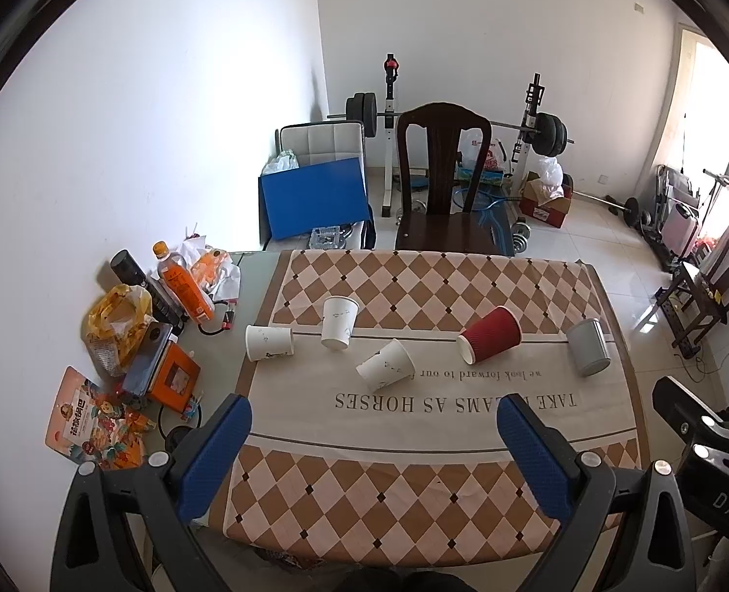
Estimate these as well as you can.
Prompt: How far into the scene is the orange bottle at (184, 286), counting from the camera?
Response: approximately 555 mm

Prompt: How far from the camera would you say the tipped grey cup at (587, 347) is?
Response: approximately 483 mm

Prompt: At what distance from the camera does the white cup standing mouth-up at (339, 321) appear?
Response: approximately 572 mm

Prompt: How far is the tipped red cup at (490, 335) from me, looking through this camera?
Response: approximately 516 mm

